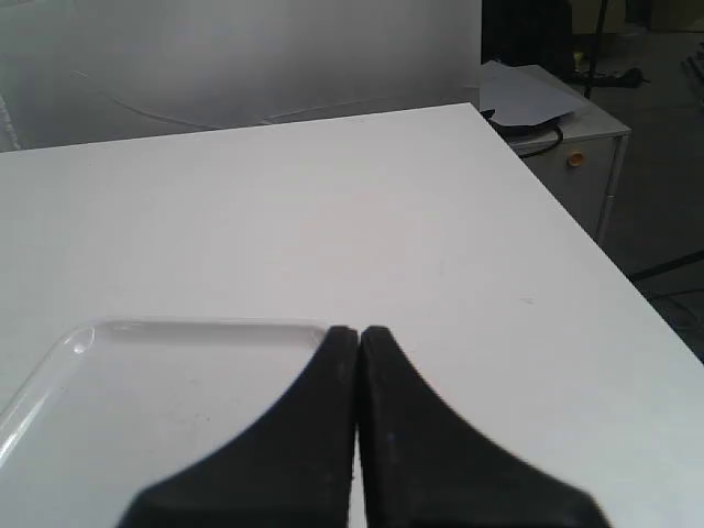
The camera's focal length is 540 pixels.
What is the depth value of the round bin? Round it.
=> There isn't a round bin in this view.
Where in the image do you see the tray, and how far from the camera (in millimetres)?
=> (165, 396), 338 mm
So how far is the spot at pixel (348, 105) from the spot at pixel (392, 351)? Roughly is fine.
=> Best guess: 710 mm.
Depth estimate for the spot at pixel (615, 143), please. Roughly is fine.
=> About 985 mm.
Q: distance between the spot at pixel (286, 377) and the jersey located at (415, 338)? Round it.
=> No jersey in view, so I can't say.
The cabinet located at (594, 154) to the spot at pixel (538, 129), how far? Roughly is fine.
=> About 122 mm apart.
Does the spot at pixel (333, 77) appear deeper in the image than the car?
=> I can't see the car here.
